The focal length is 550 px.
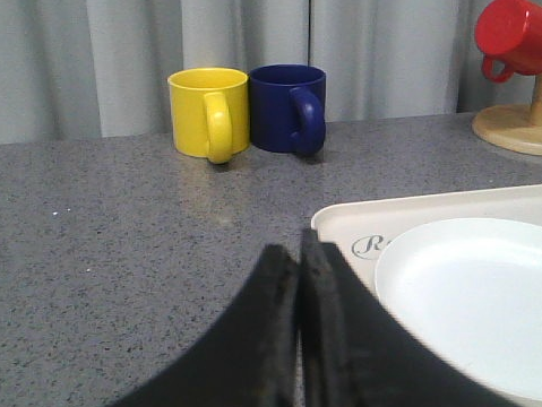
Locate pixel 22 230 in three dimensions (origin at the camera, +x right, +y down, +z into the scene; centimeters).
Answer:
(-21.3, 2.2, 49.5)

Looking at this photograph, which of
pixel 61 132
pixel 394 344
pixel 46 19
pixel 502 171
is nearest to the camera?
pixel 394 344

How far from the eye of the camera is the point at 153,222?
0.50 metres

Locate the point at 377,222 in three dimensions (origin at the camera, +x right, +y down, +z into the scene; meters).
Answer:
(0.093, 0.016, 0.483)

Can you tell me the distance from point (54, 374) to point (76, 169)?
30.1cm

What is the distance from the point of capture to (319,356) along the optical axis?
94 millimetres

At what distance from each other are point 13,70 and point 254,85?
10.89 inches

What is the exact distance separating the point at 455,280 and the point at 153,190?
0.977ft

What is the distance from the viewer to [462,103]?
74.0 cm

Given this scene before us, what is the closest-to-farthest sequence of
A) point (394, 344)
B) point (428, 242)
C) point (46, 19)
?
point (394, 344) < point (428, 242) < point (46, 19)

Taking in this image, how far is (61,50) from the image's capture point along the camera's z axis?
2.175ft

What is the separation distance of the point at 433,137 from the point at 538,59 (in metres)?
0.15

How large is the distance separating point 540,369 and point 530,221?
0.18 m

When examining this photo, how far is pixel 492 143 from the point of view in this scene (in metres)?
0.63

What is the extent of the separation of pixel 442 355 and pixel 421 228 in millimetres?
119

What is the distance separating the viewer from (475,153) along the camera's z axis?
24.05 inches

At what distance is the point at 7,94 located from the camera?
64.9cm

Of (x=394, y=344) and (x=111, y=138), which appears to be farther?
(x=111, y=138)

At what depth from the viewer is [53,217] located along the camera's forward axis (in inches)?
20.18

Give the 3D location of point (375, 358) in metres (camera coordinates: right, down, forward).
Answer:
(0.014, 0.020, 0.074)

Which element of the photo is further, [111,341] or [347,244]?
[347,244]

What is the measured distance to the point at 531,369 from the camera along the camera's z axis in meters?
0.33

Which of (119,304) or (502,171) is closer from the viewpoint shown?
(119,304)
